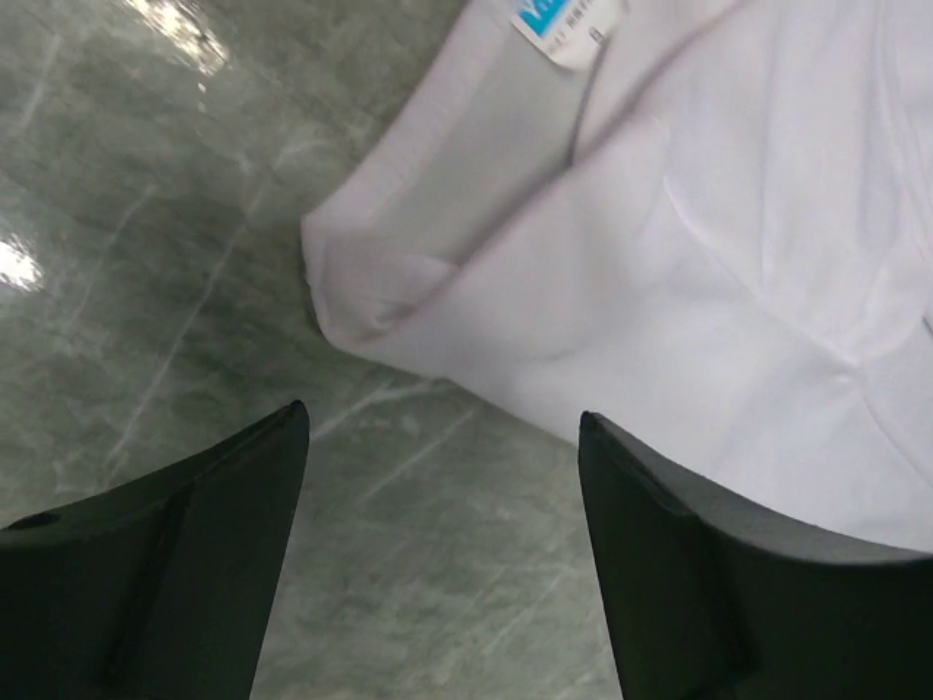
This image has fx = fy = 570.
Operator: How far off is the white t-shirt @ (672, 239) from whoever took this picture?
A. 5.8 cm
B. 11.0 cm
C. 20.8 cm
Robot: C. 20.8 cm
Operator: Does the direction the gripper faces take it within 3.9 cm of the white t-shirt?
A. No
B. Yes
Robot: A. No
